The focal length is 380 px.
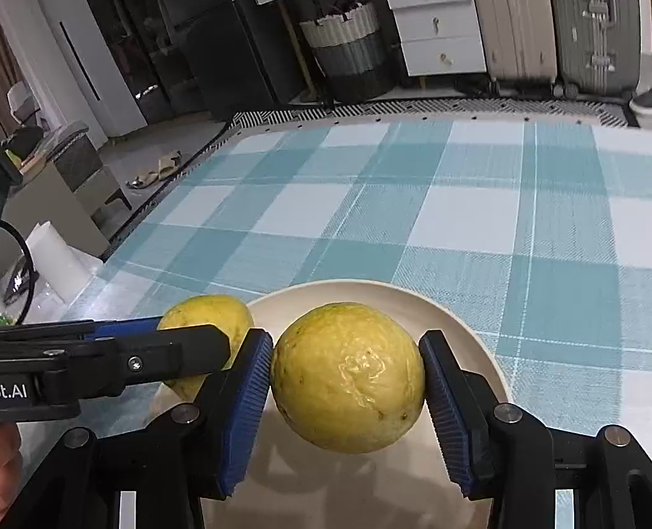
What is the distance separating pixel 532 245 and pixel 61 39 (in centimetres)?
401.0

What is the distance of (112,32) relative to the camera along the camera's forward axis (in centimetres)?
239.0

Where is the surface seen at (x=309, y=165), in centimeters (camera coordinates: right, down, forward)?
(-1.9, -11.1, 42.2)

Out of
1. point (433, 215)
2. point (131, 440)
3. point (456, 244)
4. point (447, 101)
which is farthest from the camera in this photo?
point (447, 101)

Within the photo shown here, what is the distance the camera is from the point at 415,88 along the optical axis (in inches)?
74.35

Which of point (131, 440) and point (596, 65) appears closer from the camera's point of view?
point (131, 440)

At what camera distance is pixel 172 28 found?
79.35 inches

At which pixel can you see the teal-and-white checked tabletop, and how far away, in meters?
(545, 216), 0.255 meters

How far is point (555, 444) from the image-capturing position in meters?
0.067

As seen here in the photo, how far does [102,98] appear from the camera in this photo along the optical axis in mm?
2904

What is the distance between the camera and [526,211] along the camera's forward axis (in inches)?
10.44

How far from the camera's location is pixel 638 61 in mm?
1144

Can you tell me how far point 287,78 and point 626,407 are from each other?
239.1 centimetres

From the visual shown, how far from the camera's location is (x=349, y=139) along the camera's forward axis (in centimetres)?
43.9

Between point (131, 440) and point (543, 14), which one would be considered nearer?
point (131, 440)

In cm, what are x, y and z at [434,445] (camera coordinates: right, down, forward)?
(5.3, 9.1, 17.0)

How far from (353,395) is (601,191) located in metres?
0.283

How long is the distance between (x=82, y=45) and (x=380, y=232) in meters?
3.691
